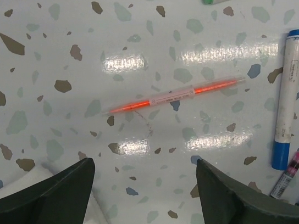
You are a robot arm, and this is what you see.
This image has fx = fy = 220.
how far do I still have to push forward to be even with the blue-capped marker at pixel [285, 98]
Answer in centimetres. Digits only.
8.5
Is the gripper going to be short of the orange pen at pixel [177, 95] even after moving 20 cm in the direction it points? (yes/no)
no
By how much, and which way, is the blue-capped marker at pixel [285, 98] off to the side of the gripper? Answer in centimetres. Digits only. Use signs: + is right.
+14.0
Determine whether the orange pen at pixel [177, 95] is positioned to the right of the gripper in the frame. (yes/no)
yes
